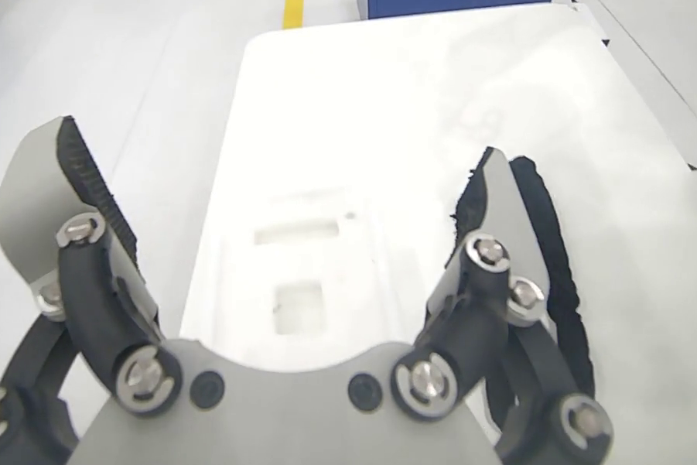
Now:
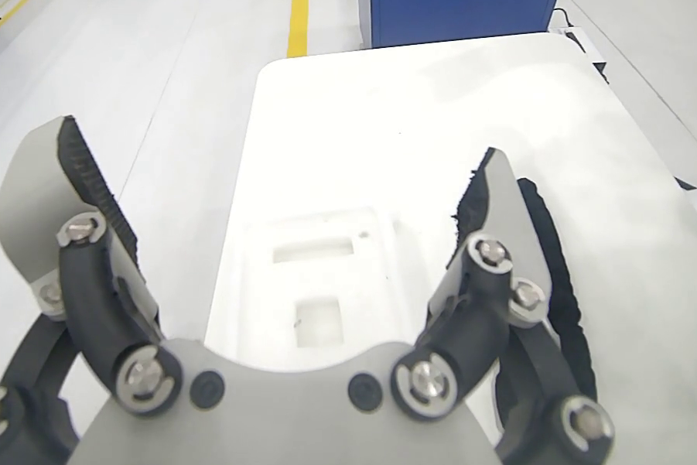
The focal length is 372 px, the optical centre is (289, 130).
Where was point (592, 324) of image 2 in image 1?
[591, 310]
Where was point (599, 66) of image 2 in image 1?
[606, 43]
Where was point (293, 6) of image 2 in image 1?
out of view
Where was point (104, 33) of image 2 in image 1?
[95, 10]
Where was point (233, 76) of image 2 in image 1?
[226, 53]
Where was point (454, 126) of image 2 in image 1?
[450, 101]
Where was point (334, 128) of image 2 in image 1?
[323, 104]
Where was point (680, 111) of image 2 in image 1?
[683, 90]
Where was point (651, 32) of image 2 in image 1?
[656, 9]
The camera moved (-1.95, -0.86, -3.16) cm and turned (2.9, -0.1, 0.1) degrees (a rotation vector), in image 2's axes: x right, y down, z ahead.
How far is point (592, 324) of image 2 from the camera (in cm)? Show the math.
Match in image 1: (591, 310)
Lens distortion: too large to triangulate
Depth: about 36.2 cm
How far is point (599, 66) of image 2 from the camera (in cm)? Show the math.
Match in image 1: (606, 43)
Lens distortion: too large to triangulate
Depth: about 133.9 cm
